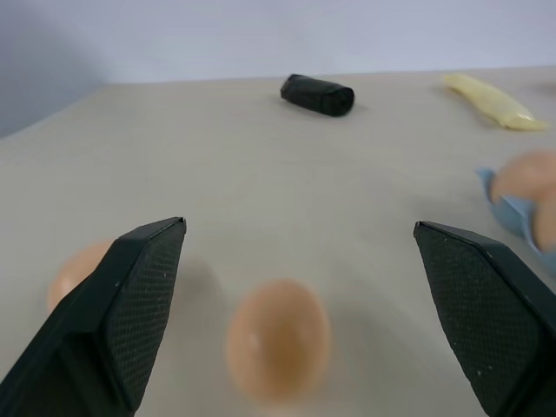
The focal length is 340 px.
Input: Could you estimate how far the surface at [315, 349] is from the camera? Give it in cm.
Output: approximately 12.7 cm
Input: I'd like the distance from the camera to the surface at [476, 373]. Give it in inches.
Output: approximately 2.8 in
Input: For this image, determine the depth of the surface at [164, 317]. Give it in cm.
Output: approximately 8.3 cm
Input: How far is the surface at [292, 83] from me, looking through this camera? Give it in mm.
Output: approximately 462 mm
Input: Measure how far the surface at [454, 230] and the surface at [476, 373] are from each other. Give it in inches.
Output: approximately 1.3 in
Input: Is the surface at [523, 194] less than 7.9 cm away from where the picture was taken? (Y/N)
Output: N
